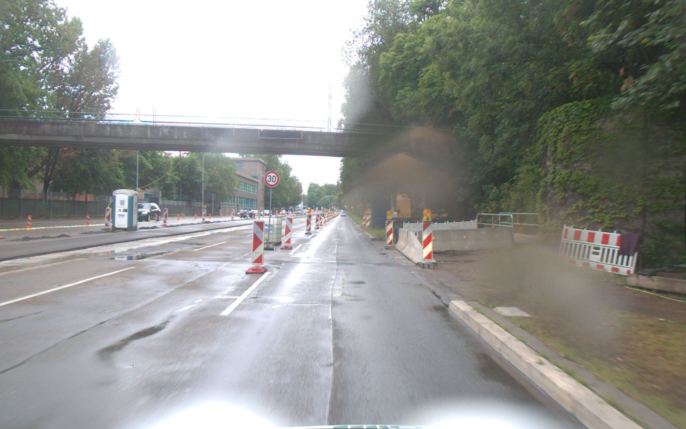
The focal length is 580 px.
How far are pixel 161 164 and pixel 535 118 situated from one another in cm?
6623

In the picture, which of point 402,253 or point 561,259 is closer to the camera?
point 561,259

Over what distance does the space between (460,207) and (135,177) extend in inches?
1895

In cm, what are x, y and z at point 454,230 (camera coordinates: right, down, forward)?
(396, 70, 2167)

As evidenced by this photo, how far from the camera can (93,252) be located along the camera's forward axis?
18788 millimetres

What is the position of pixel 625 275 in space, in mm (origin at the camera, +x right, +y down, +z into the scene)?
(6431, 1432, 13381)

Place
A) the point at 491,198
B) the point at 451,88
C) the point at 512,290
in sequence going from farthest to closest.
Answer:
the point at 491,198
the point at 451,88
the point at 512,290

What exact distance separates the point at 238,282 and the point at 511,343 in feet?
23.3

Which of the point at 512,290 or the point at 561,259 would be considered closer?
the point at 512,290

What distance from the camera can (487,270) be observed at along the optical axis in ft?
49.0

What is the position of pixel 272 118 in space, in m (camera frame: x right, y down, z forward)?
(-4.42, -5.10, 33.40)

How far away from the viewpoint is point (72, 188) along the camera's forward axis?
187 feet

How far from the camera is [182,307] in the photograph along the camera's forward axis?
896cm

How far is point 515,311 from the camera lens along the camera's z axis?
868 centimetres

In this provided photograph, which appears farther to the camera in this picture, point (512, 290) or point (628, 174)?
point (628, 174)

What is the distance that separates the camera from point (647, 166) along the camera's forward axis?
544 inches

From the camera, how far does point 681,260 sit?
13326 mm

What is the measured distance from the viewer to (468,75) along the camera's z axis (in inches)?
702

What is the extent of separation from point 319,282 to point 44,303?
5.34 m

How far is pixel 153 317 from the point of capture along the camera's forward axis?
26.9 ft

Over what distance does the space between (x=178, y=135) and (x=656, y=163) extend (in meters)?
25.8

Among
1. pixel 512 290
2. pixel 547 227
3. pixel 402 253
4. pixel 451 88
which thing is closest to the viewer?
pixel 512 290

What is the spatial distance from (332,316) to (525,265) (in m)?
8.61
